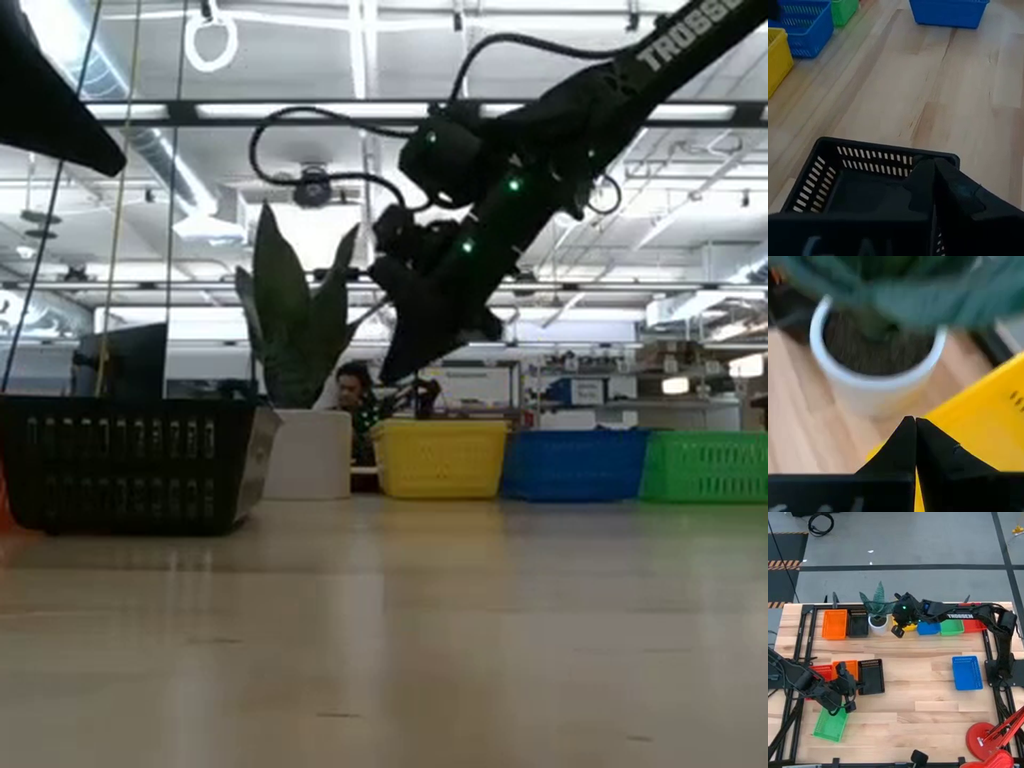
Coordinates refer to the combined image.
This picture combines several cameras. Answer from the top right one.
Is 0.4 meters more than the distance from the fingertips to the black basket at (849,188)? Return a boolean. true
